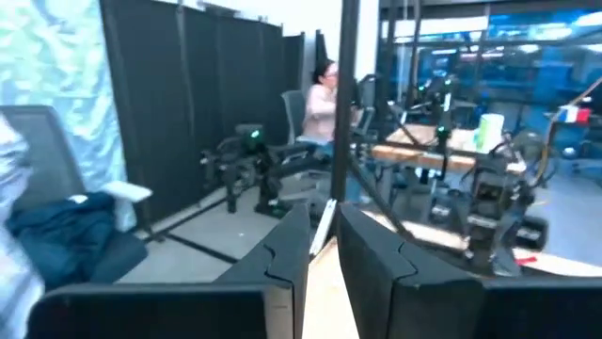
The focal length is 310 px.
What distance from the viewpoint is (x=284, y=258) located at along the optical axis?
2.64 inches

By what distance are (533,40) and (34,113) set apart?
4.830m

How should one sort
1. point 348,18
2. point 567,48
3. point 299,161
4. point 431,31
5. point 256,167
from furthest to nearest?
point 431,31 > point 567,48 > point 299,161 > point 256,167 > point 348,18

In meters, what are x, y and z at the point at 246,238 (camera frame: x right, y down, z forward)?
(-0.406, 0.549, 2.361)

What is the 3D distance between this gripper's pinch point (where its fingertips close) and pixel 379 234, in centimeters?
3.1

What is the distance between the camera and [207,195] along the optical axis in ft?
9.940

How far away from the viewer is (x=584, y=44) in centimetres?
343.9

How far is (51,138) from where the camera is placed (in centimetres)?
141.1

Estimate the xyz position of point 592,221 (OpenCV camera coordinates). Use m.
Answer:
(2.645, 0.493, 2.738)

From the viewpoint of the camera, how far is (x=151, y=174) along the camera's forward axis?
2.448 meters

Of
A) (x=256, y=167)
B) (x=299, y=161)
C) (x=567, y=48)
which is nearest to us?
(x=256, y=167)

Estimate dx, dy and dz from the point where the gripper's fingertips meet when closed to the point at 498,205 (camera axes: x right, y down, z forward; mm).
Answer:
(344, 50, 433)

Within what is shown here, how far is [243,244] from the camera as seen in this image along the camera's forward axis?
2.286 meters

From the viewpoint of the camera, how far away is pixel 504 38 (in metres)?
3.811

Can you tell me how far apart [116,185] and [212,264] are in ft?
2.797

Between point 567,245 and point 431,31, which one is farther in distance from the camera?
point 431,31

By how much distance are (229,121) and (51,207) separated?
1.963 meters

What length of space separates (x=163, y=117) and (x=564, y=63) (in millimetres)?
4430

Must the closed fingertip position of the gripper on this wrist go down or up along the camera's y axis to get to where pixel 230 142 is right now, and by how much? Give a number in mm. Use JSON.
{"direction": "up", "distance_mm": 85}

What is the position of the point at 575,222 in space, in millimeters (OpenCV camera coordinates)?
(2473, 497, 2716)

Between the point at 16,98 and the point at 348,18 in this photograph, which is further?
the point at 16,98

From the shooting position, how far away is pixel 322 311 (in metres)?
0.597

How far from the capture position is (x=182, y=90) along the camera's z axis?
255.1 cm

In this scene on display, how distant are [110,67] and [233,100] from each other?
46.73 inches

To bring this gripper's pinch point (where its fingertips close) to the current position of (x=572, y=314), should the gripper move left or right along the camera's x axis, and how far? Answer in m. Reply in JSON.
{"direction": "right", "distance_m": 0.022}

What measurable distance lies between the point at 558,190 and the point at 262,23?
380.8cm
